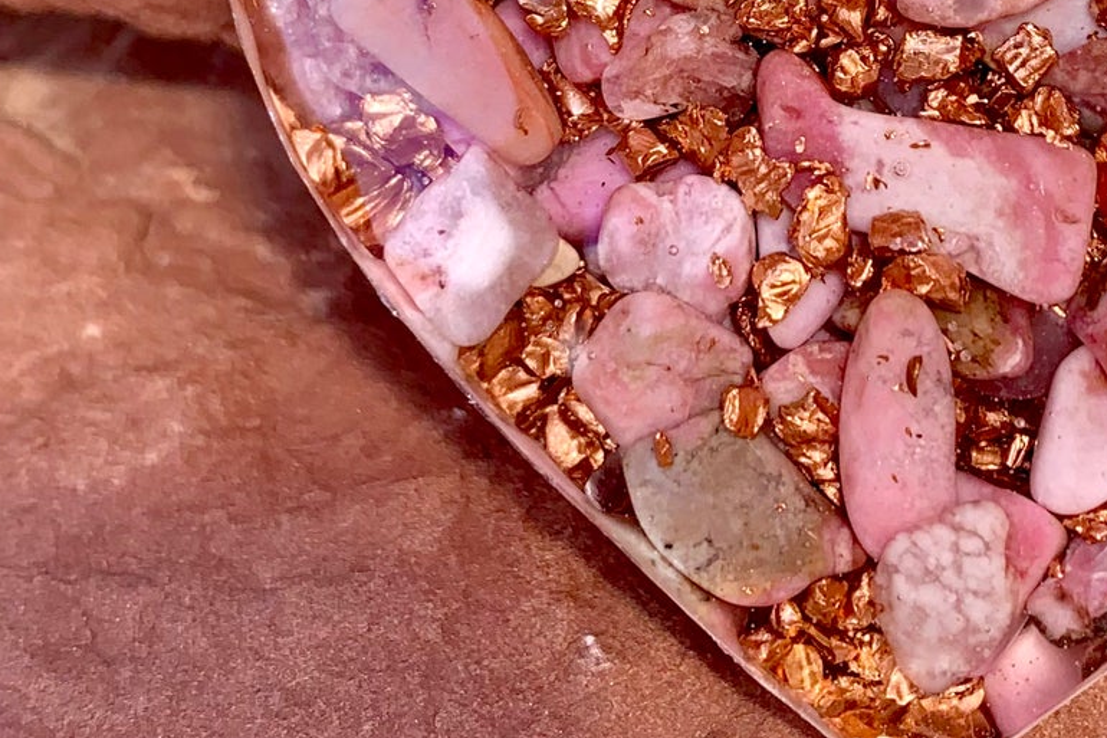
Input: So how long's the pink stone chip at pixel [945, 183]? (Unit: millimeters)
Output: 21 millimeters
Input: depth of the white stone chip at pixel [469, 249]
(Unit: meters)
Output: 0.16 meters
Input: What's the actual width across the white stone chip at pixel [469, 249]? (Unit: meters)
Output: 0.01 meters
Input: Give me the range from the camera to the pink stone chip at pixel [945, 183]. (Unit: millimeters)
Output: 160 millimeters
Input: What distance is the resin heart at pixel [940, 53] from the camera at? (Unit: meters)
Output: 0.16 meters
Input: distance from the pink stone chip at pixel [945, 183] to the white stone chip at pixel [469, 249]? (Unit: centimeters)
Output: 3 centimeters
